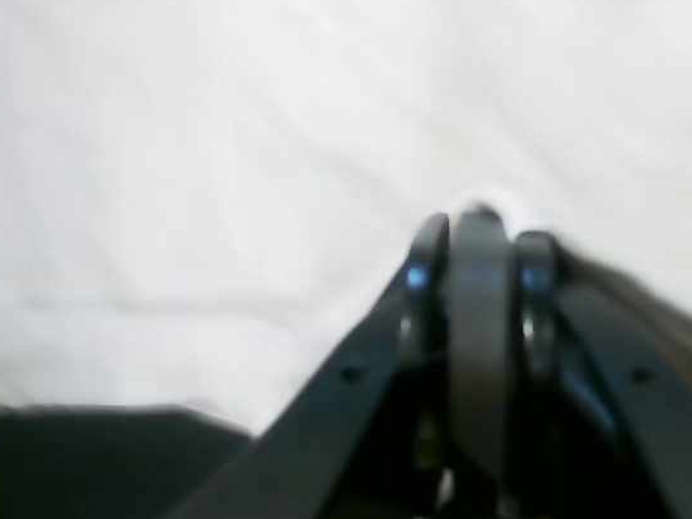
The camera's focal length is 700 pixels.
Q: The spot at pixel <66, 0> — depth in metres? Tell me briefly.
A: The depth is 0.350 m.
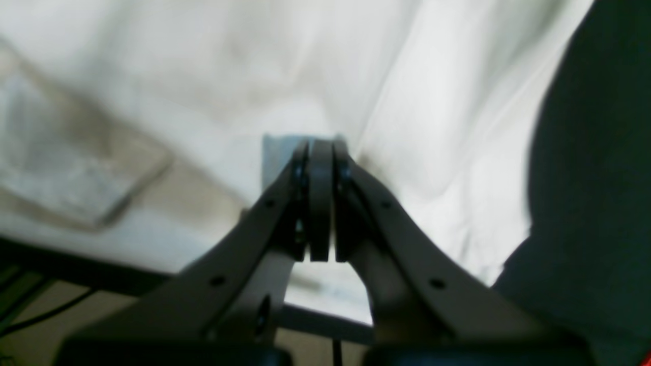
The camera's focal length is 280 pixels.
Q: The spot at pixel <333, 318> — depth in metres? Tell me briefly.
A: The depth is 0.165 m.
